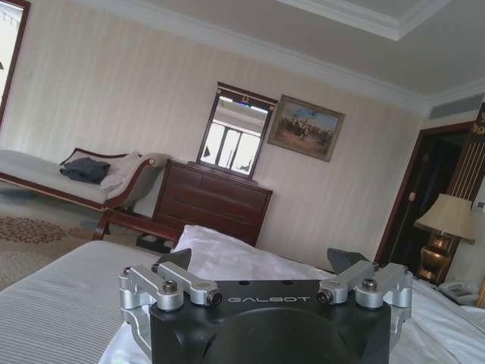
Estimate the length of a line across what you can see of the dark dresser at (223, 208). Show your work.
Actual span ≈ 112.3 cm
Edge pixels: (161, 190), (262, 220)
Span in the image = √((262 - 161)² + (220 - 190)²) = 105 px
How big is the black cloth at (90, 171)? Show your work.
Actual span ≈ 42.5 cm
Edge pixels: (64, 163), (105, 176)
Span in the image = √((105 - 64)² + (176 - 163)²) = 43 px
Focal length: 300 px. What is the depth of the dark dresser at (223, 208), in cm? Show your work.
Distance = focal length × actual span / span in the image = 300 × 112.3 / 105 = 320.9 cm
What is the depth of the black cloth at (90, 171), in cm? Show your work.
Distance = focal length × actual span / span in the image = 300 × 42.5 / 43 = 296.5 cm
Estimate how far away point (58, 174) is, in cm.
297.6
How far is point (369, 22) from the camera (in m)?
2.56
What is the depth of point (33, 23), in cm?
339.3
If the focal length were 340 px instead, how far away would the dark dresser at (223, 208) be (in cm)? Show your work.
Distance = focal length × actual span / span in the image = 340 × 112.3 / 105 = 363.6 cm
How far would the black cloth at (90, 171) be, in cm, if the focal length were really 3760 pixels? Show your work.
Distance = focal length × actual span / span in the image = 3760 × 42.5 / 43 = 3716.3 cm
